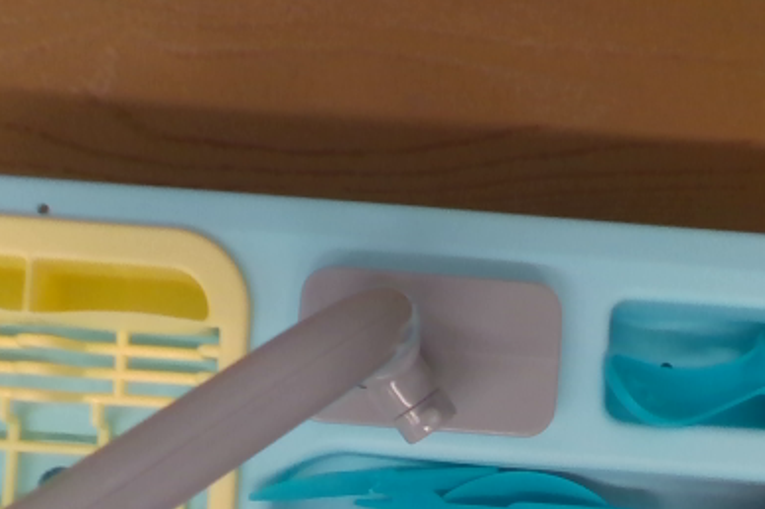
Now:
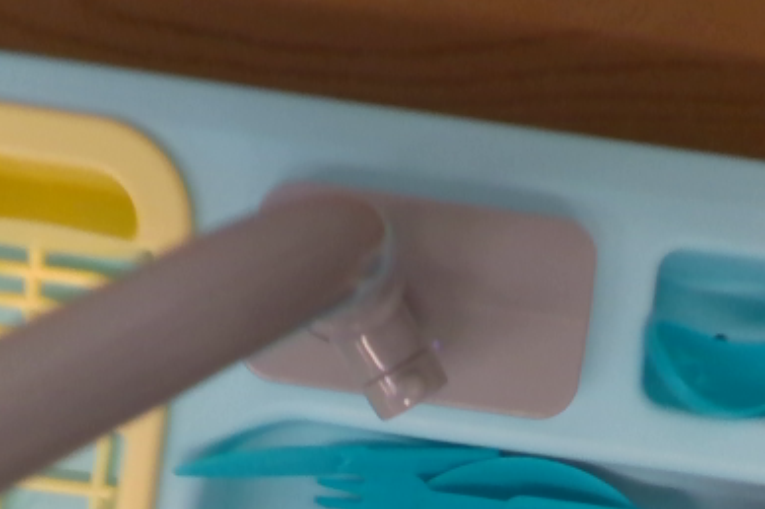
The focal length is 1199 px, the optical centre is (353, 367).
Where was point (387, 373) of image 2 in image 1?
[411, 409]
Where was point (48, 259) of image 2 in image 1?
[132, 339]
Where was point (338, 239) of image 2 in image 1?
[385, 320]
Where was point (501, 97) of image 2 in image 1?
[479, 181]
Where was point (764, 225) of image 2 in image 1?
[688, 277]
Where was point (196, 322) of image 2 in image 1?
[306, 381]
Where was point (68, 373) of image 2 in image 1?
[236, 417]
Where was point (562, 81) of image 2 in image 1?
[527, 165]
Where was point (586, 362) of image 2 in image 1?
[560, 391]
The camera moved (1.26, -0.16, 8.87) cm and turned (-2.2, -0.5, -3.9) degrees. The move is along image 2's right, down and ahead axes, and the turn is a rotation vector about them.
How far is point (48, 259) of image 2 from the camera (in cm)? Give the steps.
In image 1: (132, 339)
Lens distortion: small
Corrected for the turn = (132, 339) rotated by (2.2, 0.5, 3.9) degrees = (146, 278)
Parallax in x = 146 − 48 = 98 px
Pixels from centre = 146 − 353 = -207 px
Depth = (focal length × move right − pixels from centre × move ahead) ÷ parallax = (1199 × 1.26 − (-207) × 8.87) ÷ 98 = (1510.74 − (-1836.09)) ÷ 98 = 3346.83 ÷ 98 = 34.2 cm
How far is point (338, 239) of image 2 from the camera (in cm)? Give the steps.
In image 1: (385, 320)
Lens distortion: small
Corrected for the turn = (385, 320) rotated by (2.2, 0.5, 3.9) degrees = (400, 276)
Parallax in x = 400 − 338 = 62 px
Pixels from centre = 400 − 353 = 47 px
Depth = (focal length × move right − pixels from centre × move ahead) ÷ parallax = (1199 × 1.26 − 47 × 8.87) ÷ 62 = (1510.74 − 416.89) ÷ 62 = 1093.85 ÷ 62 = 17.6 cm
